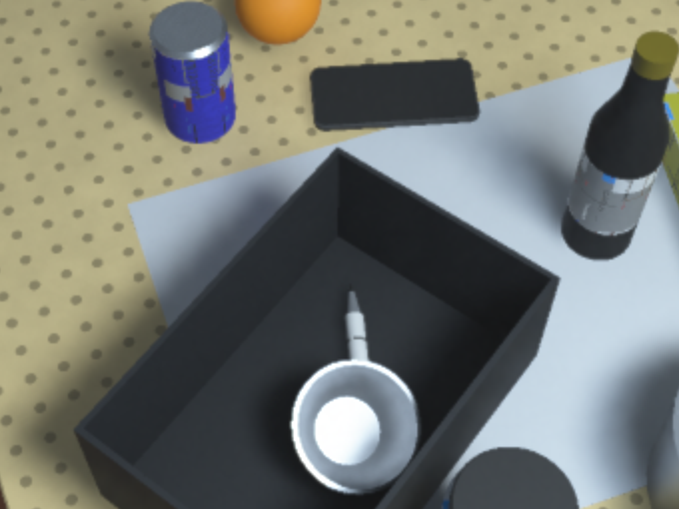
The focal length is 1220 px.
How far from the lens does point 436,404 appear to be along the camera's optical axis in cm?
95.7

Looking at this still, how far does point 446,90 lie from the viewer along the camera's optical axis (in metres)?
1.12

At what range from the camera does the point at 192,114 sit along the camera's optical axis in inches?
41.67

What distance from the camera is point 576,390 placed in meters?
0.97

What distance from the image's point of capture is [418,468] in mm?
810

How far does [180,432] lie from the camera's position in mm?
942

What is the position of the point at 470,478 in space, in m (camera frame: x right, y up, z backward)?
(0.084, -0.144, -0.788)

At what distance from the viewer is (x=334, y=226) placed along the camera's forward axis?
1022 mm

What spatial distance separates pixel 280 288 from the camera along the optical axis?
0.99 meters

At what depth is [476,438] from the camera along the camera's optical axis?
37.22 inches

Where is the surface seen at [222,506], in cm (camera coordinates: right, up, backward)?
(-8.8, -18.9, -91.0)

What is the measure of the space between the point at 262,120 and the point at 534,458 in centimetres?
45.2

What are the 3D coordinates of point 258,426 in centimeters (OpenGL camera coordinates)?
(-6.3, -13.4, -94.5)
